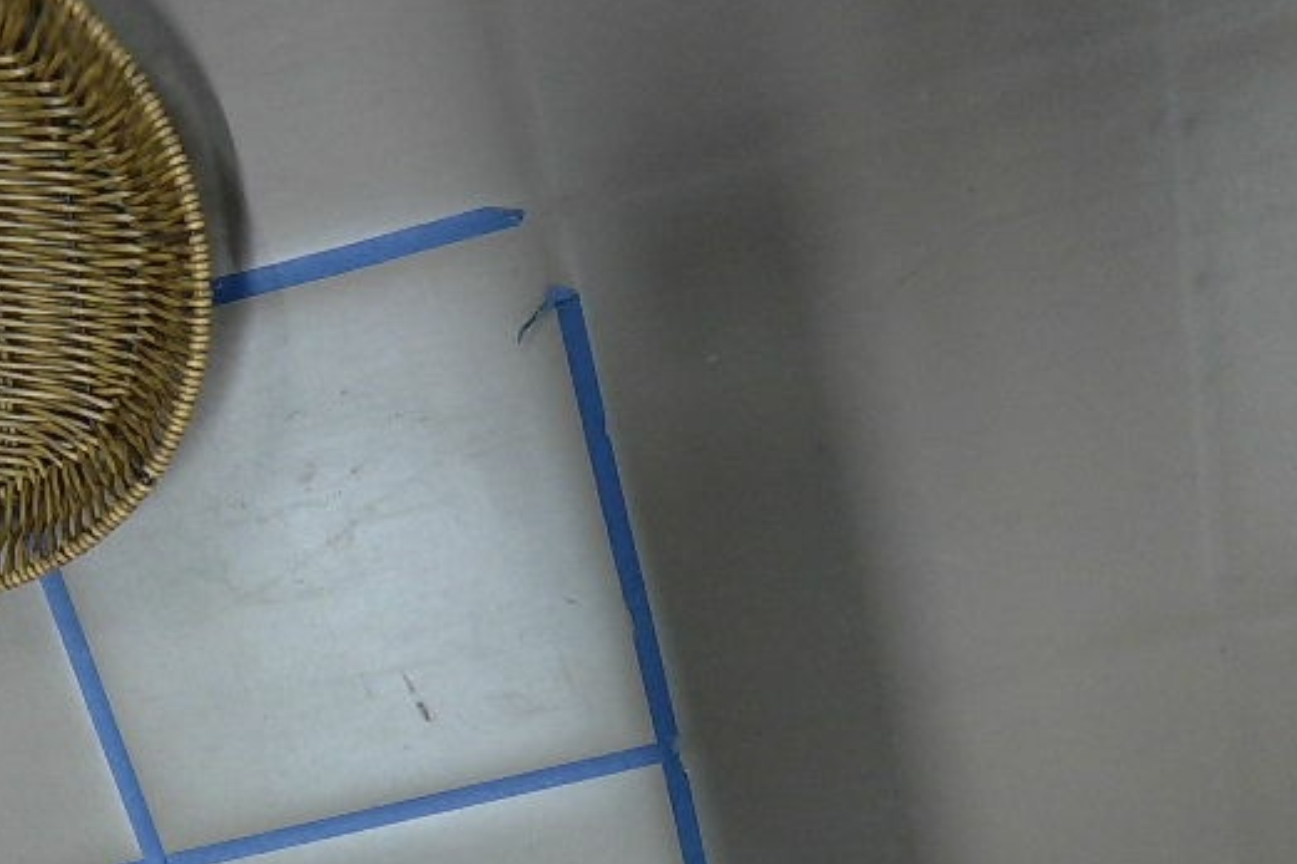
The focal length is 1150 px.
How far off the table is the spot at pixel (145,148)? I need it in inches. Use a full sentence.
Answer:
Relative to the table, the height of the spot at pixel (145,148) is 1.0 inches.
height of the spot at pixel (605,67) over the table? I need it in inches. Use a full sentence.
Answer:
Measured up from the table, the spot at pixel (605,67) is at 0.0 inches.
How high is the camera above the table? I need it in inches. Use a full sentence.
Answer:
The camera is 18.2 inches above the table.
